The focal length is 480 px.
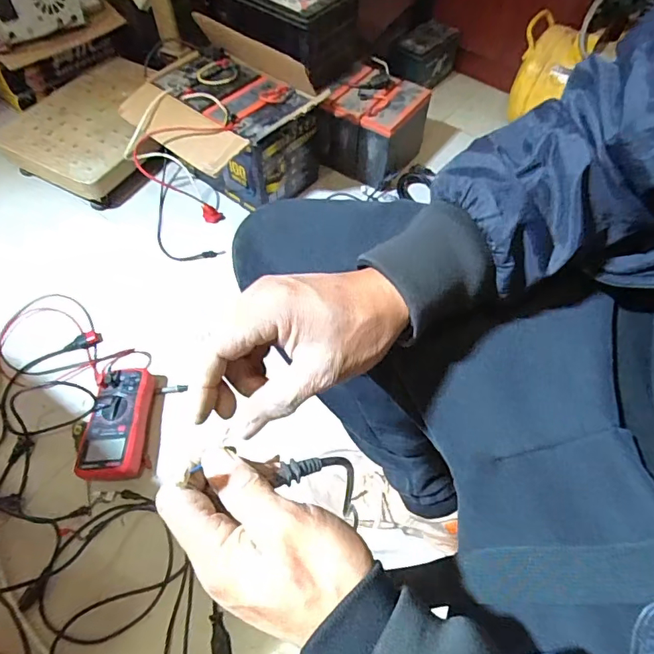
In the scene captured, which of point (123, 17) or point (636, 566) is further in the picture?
point (123, 17)

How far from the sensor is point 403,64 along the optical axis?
4.155 ft

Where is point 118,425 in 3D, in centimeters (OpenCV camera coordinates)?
(-33.0, 15.6, 75.5)

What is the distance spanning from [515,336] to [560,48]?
36.81 inches

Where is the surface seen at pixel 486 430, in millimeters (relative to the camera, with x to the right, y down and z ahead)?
(115, 74, 343)

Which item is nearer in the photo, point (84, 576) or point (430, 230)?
point (430, 230)

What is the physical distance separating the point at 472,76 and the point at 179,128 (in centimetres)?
87.3

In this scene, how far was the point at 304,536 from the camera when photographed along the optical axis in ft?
0.762

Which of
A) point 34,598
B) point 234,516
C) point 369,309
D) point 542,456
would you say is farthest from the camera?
point 34,598

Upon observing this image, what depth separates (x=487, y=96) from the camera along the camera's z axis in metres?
1.334

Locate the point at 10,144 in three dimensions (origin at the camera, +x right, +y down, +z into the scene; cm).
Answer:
(-68.2, -39.2, 102.6)

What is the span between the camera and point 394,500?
0.652 metres

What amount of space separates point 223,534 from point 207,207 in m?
0.899

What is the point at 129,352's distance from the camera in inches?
34.42

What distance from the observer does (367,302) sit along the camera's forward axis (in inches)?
11.42

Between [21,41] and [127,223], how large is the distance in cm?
45.6

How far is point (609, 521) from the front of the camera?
293mm

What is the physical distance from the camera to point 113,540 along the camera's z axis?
714mm

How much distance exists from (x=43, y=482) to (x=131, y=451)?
0.528ft

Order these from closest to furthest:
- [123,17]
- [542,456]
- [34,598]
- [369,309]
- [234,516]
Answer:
[234,516] → [369,309] → [542,456] → [34,598] → [123,17]

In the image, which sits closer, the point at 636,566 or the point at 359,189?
the point at 636,566

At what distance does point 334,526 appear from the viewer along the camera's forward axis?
24.0cm

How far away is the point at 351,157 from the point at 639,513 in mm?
974
